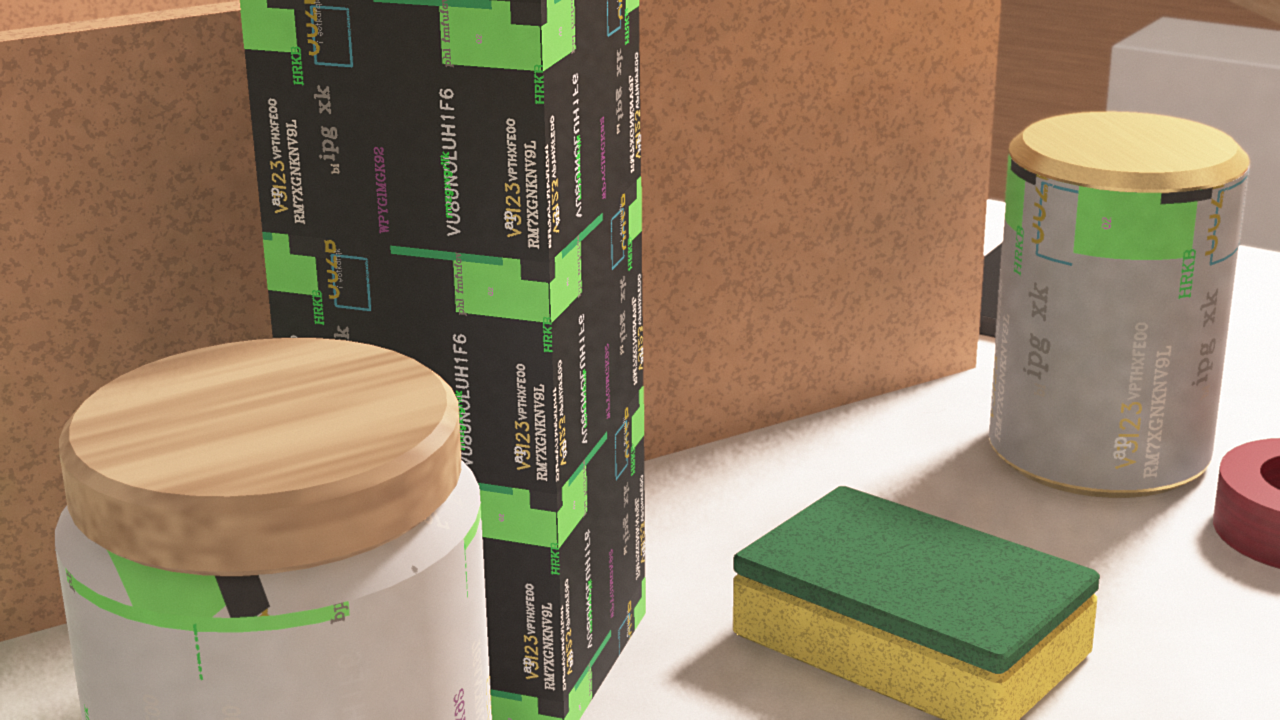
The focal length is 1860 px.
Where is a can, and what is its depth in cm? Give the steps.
Location: (1115, 300)
Edges: (1086, 495), (1134, 113)
Span in pixels = sqrt((1134 - 1086)^2 + (495 - 113)^2) = 385 px
Real span: about 12.6 cm
Distance = focal length * real span / span in pixels = 1860 * 12.6 / 385 = 60.9 cm
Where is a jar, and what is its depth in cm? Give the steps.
Location: (273, 540)
Edges: (56, 529), (481, 529)
Span in pixels = 481 - 56 = 425 px
Real span: about 7.6 cm
Distance = focal length * real span / span in pixels = 1860 * 7.6 / 425 = 33.3 cm
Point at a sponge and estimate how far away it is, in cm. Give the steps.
Location: (916, 606)
Edges: (740, 550), (1077, 664)
Span in pixels = sqrt((1077 - 740)^2 + (664 - 550)^2) = 356 px
Real span: about 9.6 cm
Distance = focal length * real span / span in pixels = 1860 * 9.6 / 356 = 50.2 cm
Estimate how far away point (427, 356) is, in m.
0.45
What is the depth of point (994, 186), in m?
3.34
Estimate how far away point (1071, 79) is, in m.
4.01
